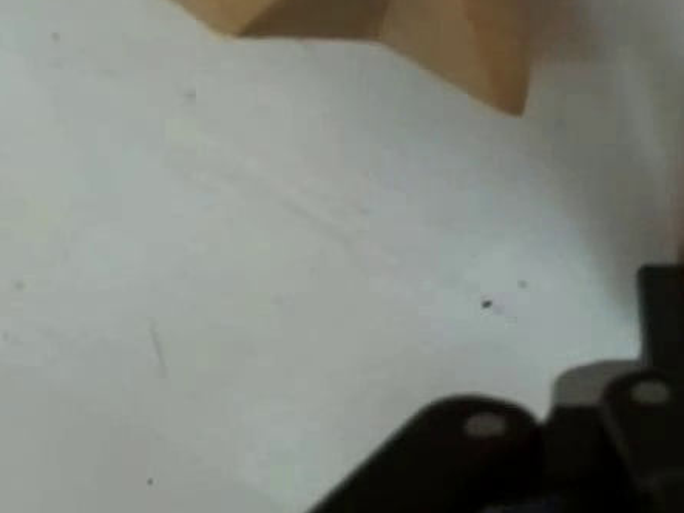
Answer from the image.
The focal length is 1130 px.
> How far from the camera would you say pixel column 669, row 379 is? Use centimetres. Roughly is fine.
13
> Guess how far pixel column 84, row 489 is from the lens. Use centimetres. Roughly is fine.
19
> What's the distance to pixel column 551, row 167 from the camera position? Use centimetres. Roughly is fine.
16
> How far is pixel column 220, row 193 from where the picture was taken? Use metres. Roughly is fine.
0.17
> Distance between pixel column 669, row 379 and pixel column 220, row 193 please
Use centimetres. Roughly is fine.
7
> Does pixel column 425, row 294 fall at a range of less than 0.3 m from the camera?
Yes
